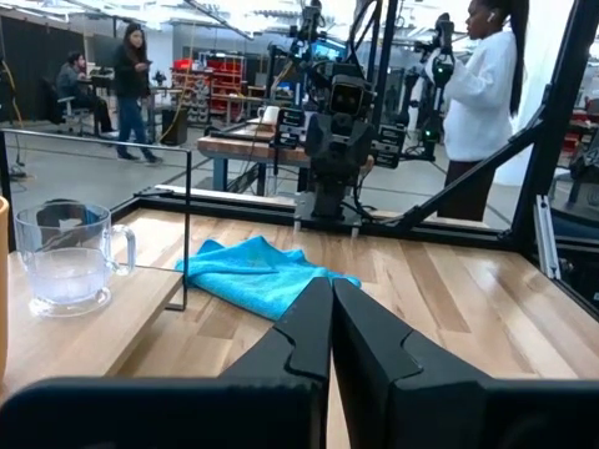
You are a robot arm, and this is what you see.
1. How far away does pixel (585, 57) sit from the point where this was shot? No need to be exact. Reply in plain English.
I'd say 66 cm.
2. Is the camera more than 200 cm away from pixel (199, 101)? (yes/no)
yes
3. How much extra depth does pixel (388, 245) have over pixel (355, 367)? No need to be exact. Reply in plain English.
Pixel (388, 245) sits 66 cm further back.
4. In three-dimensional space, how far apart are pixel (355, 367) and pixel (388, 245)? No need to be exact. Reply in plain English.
About 67 cm.
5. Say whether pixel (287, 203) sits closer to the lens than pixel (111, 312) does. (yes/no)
no
